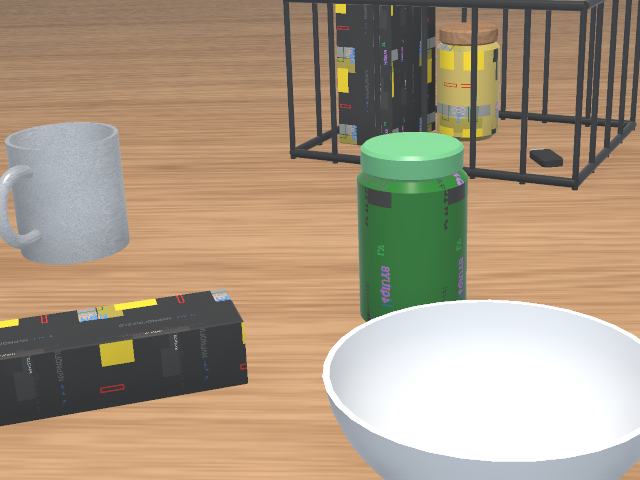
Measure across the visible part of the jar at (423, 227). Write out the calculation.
True span ~ 6.3 cm
Opposite edges: (358, 227), (466, 227)
Span in the image = 466 - 358 = 108 px
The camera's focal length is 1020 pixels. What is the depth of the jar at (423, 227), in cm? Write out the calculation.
Distance = focal length * true span / span in the image = 1020 * 6.3 / 108 = 59.5 cm
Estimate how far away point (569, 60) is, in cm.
141.9
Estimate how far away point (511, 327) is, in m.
0.52
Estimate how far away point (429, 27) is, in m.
1.03
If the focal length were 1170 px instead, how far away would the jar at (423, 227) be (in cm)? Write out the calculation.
Distance = focal length * true span / span in the image = 1170 * 6.3 / 108 = 68.2 cm
